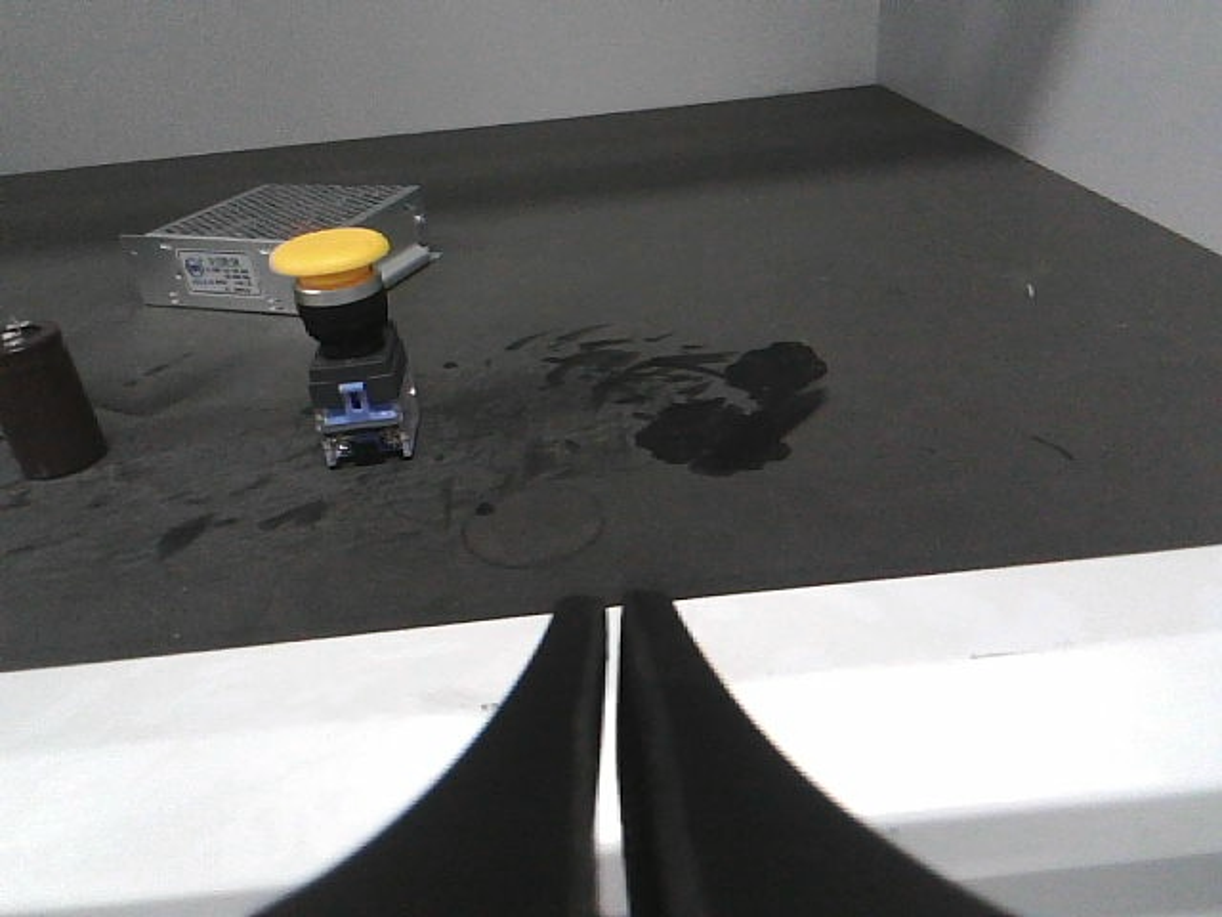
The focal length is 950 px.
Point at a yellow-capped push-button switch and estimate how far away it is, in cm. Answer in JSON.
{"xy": [329, 258], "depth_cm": 30.3}
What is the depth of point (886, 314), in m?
0.411
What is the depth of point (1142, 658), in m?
0.184
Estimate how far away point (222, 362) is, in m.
0.436
